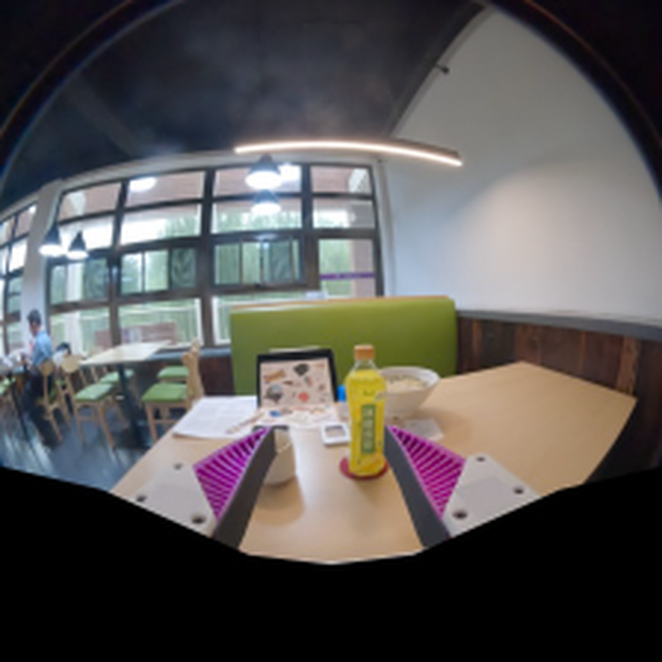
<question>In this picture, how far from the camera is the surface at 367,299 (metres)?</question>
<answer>1.47m</answer>
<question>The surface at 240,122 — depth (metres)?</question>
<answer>2.08m</answer>
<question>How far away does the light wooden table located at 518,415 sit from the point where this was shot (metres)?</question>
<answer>0.50m</answer>
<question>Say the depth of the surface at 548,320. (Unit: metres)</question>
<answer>0.75m</answer>
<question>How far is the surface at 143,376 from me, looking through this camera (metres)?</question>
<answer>2.44m</answer>
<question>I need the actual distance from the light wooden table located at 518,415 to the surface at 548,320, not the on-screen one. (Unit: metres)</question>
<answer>0.53m</answer>
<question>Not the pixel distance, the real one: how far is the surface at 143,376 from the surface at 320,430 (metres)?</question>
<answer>2.94m</answer>
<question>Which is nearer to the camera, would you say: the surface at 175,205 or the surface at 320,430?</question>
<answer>the surface at 320,430</answer>
